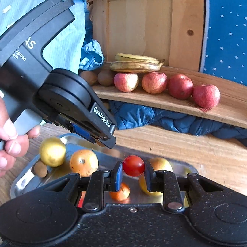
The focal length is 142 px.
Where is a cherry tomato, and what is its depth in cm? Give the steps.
Position in the image: (133, 165)
Endpoints: (133, 155), (133, 177)
Apparent size = 177 - 155 = 22 px
True size ≈ 2.2 cm
Depth = focal length · true size / apparent size = 142 · 2.2 / 22 = 14.2 cm
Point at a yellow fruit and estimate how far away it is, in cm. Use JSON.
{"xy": [52, 151], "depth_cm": 21.4}
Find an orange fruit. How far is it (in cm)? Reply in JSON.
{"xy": [84, 162], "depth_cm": 21.5}
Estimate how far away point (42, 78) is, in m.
0.082
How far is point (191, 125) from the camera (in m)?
0.337
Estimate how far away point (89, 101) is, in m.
0.103
